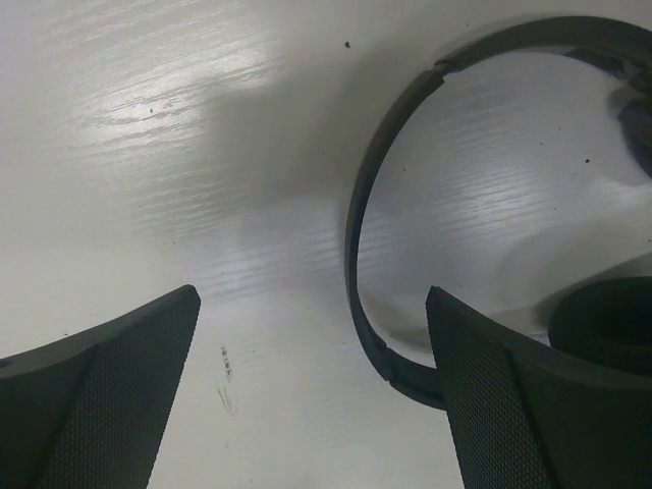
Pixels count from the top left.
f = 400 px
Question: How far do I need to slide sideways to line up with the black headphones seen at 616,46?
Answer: Best guess: 11 cm to the right.

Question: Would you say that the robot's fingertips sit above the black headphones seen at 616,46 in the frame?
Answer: No.

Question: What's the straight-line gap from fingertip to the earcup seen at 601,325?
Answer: The fingertips are 15 cm from the earcup seen at 601,325.

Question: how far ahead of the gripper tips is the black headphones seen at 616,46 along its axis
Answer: I'd say 7 cm.

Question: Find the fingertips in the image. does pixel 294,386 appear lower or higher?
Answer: Pixel 294,386 is lower in the image.

